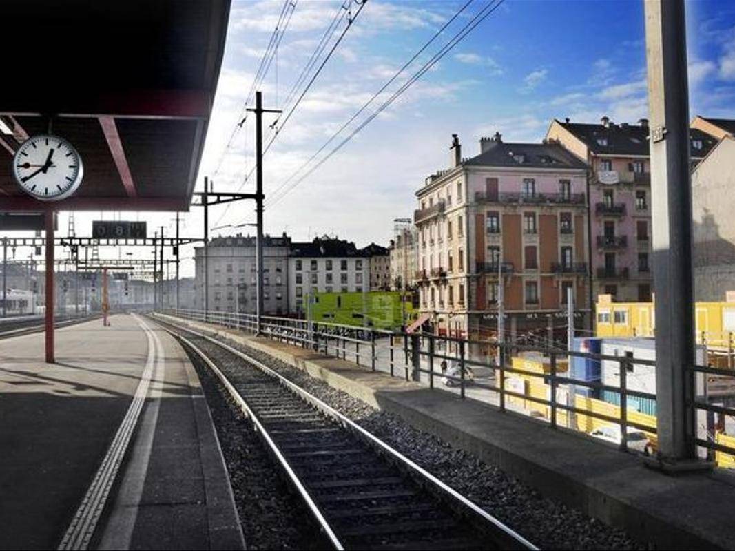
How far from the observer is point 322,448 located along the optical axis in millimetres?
9141

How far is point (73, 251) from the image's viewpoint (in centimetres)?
5157

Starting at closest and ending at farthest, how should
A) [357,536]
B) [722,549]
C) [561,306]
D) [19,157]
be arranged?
[722,549] → [357,536] → [19,157] → [561,306]

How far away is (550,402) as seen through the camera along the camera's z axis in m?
7.90

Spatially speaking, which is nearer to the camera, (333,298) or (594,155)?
(594,155)

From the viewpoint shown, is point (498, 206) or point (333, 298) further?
point (333, 298)

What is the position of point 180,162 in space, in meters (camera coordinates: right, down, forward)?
(-4.10, -2.46, 14.66)

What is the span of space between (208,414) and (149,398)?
101 inches

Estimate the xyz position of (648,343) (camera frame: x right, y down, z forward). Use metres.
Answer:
(6.96, 1.68, 16.79)

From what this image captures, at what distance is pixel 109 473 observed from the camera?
7.11m

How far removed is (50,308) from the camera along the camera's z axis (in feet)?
64.9

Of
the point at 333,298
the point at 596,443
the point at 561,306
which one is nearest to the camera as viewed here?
the point at 596,443

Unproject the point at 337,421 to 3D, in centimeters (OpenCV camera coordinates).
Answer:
(-49, 236, 1087)

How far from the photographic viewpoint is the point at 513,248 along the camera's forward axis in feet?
52.4

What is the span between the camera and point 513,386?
25.7m

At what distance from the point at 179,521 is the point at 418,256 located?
1847cm

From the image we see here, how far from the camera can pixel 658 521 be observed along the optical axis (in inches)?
188

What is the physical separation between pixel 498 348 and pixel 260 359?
46.7ft

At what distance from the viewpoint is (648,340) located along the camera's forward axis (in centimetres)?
1644

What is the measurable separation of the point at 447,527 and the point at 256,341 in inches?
885

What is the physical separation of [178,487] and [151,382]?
30.7ft

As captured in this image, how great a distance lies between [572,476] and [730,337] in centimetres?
176

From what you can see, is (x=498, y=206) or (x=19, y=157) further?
(x=498, y=206)
